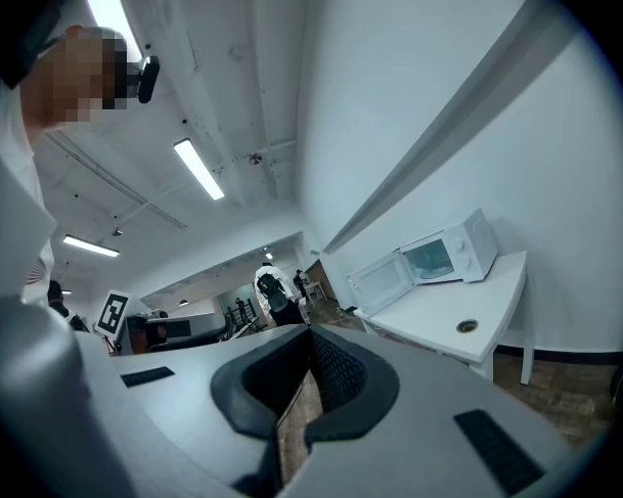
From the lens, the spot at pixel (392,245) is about 1.44 m away.
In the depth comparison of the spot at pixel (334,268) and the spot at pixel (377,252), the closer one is the spot at pixel (377,252).
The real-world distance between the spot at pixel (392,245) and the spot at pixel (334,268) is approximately 2.02 m.
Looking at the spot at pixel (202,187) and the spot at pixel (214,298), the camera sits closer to the spot at pixel (202,187).
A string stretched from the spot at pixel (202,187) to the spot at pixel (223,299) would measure 3.13 m.
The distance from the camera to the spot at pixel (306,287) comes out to 4.97 m.
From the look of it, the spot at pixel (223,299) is 4.10 m from the camera.
